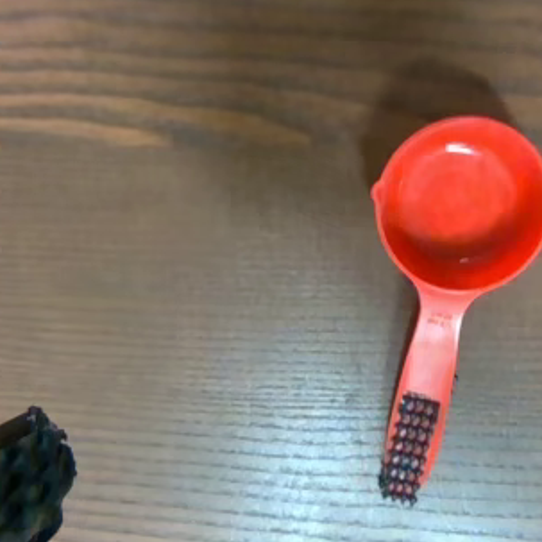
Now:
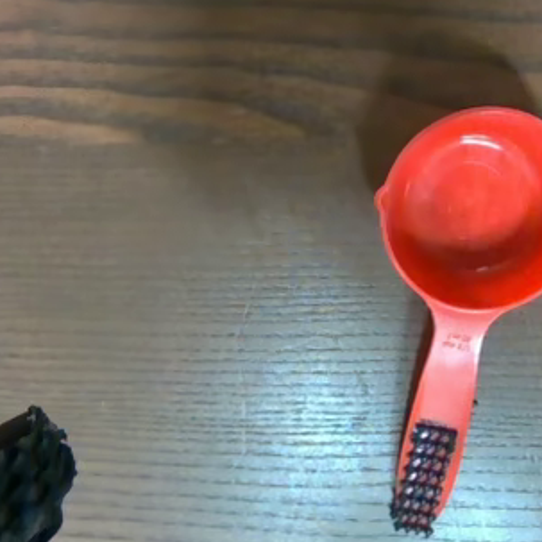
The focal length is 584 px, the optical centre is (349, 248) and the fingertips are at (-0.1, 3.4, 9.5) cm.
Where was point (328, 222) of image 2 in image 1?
[330, 218]
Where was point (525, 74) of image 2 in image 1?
[503, 95]
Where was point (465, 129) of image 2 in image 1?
[449, 136]
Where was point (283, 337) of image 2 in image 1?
[287, 319]
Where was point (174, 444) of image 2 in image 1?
[185, 415]
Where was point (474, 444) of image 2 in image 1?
[456, 421]
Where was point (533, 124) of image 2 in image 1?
[507, 132]
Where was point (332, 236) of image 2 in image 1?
[333, 230]
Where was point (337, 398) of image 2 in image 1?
[333, 375]
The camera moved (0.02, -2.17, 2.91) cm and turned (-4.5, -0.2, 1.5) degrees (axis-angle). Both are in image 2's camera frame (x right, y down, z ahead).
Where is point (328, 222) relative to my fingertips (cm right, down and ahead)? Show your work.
Match in image 1: (330, 218)
Lens distortion: small
Without the rotation = (330, 218) rotated by (4.5, 0.2, -1.5) degrees = (331, 172)
Shift in y = 172 - 222 = -50 px
Pixels from centre = 172 - 248 = -76 px
Depth = (focal length × move down - pixels from centre × move ahead) / shift = (584 × (-2.17) - (-76) × 2.91) / (-50) = (-1267.28 - (-221.16)) / (-50) = -1046.12 / (-50) = 20.9 cm
Right of the camera = (x - centre x) × depth / focal length = (328 - 349) × 20.9 / 584 = -0.8 cm
Down from the camera = (y - centre y) × depth / focal length = (222 - 248) × 20.9 / 584 = -0.9 cm
From the fingertips = (right, down, depth) - fingertips = (-0.8, -0.9, 20.9) - (-0.1, 3.4, 9.5) = (-0.7, -4.3, 11.4) cm
If I closed now, would that point be between the fingertips? no
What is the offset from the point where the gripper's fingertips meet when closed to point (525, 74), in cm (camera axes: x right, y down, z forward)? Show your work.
Match in image 1: (503, 95)
Lens distortion: small
Without the rotation = (503, 95) rotated by (4.5, 0.2, -1.5) degrees = (504, 41)
Shift in y = 41 - 74 = -33 px
Pixels from centre = 41 - 248 = -207 px
Depth = (focal length × move down - pixels from centre × move ahead) / shift = (584 × (-2.17) - (-207) × 2.91) / (-33) = (-1267.28 - (-602.37)) / (-33) = -664.91 / (-33) = 20.1 cm
Right of the camera = (x - centre x) × depth / focal length = (525 - 349) × 20.1 / 584 = 6.1 cm
Down from the camera = (y - centre y) × depth / focal length = (74 - 248) × 20.1 / 584 = -6.0 cm
From the fingertips = (right, down, depth) - fingertips = (6.1, -6.0, 20.1) - (-0.1, 3.4, 9.5) = (6.2, -9.4, 10.6) cm
If I closed now, would that point be between the fingertips? no
